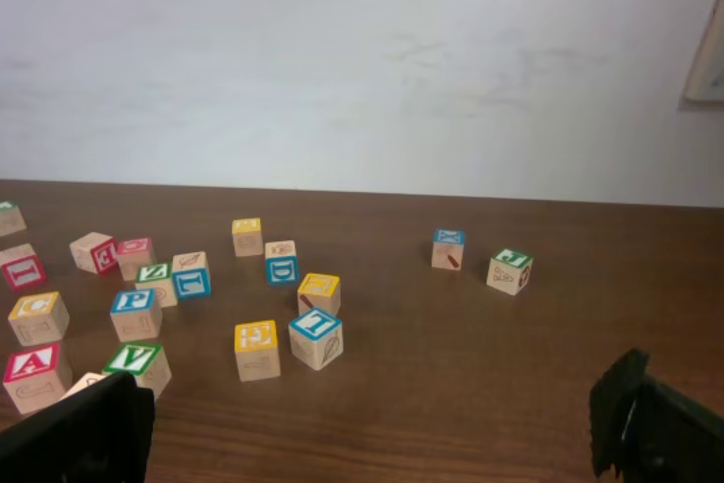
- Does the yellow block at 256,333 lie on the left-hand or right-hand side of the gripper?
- Left.
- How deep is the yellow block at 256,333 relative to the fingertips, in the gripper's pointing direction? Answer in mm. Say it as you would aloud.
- Two hundred millimetres.
